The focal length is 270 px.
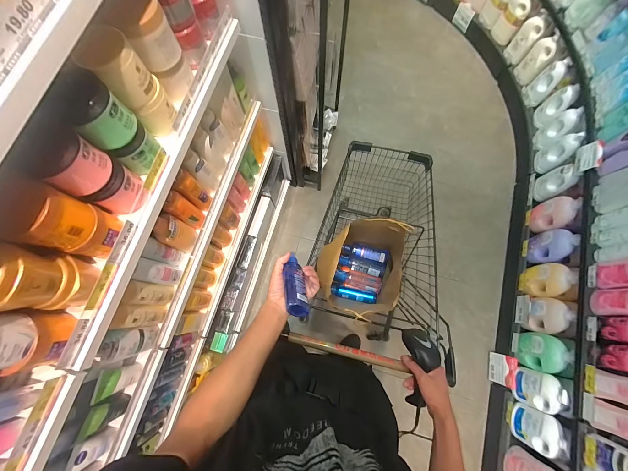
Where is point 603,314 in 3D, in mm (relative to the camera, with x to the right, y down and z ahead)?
(1198, 327, 1116)

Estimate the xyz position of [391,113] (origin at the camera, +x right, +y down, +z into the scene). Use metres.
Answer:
(0.646, -1.016, 2.250)

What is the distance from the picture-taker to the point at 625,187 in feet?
3.932

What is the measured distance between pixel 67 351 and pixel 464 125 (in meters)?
2.519

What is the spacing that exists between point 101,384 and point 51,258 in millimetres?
382

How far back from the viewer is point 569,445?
1.147 meters

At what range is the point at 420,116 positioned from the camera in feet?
7.166

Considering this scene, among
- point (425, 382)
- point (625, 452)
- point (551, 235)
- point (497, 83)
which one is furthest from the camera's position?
point (497, 83)

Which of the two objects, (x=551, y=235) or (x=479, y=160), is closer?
(x=551, y=235)

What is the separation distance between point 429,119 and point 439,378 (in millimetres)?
2097

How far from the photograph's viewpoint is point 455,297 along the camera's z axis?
1.758 metres

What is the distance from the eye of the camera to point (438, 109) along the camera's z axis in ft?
7.106

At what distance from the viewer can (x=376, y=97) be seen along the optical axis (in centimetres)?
225.5

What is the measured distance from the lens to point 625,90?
1.342 meters

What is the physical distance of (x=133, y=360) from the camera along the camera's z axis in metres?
0.835

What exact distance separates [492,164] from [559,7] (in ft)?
3.261

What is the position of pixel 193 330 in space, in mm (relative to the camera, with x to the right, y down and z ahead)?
(-515, 404, 1146)

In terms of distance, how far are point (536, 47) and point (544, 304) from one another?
5.904 ft

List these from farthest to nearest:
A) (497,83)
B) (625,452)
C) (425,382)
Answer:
(497,83) → (625,452) → (425,382)

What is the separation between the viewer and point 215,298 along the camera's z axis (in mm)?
1238

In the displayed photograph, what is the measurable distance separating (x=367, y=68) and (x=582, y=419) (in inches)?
102.68

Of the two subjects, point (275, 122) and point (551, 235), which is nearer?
point (275, 122)

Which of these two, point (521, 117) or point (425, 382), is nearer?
point (425, 382)
